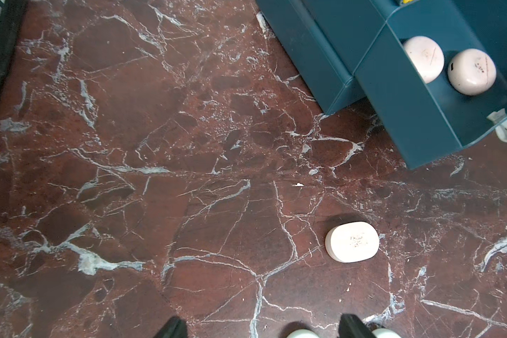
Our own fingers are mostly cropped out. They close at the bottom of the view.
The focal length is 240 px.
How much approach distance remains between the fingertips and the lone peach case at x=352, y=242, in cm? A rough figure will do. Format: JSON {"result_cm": 15}
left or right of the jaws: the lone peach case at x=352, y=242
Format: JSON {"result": "right"}
